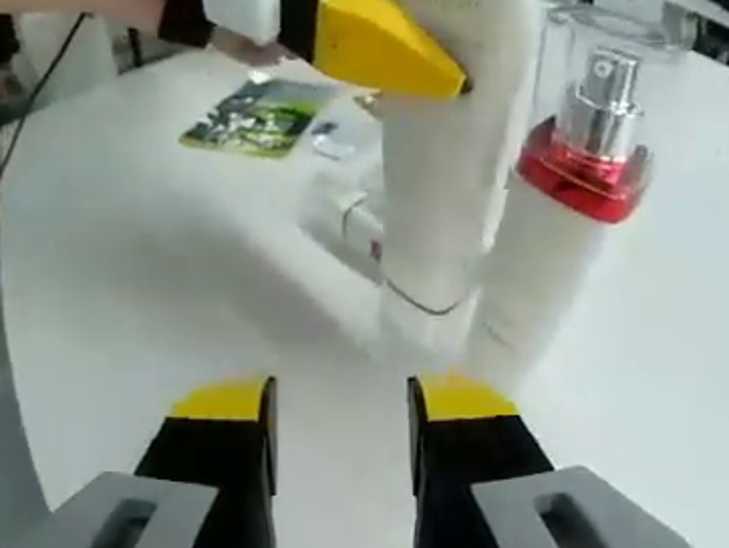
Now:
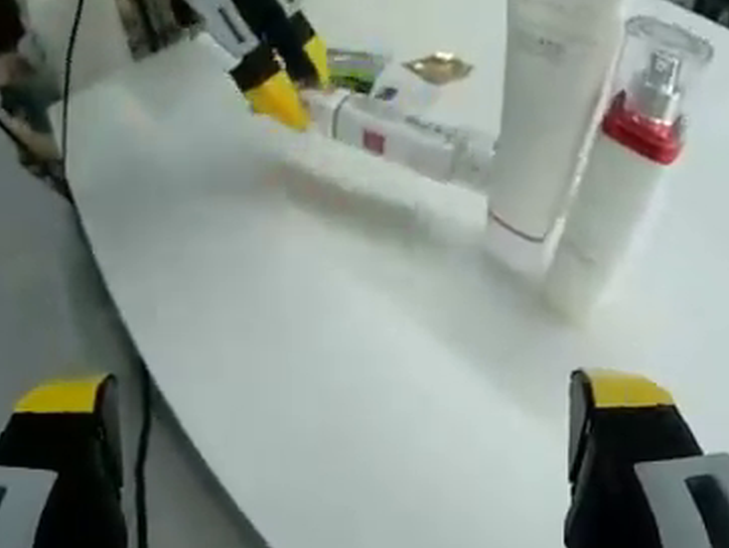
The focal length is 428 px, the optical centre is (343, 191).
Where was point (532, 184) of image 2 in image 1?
[429, 243]
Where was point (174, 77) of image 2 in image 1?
[119, 102]
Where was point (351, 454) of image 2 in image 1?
hidden
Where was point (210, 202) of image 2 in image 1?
[108, 237]
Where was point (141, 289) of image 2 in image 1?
[25, 320]
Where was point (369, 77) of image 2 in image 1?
[309, 110]
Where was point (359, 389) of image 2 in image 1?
hidden
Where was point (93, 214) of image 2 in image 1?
[6, 237]
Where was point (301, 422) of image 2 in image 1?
hidden
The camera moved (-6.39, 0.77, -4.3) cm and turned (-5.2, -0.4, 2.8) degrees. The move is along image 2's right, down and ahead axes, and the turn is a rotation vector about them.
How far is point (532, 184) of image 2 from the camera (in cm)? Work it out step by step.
In image 1: (429, 243)
Lens distortion: too large to triangulate
Estimated depth ≈ 21.0 cm
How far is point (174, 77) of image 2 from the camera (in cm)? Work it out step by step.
In image 1: (119, 102)
Lens distortion: too large to triangulate
Estimated depth ≈ 51.1 cm
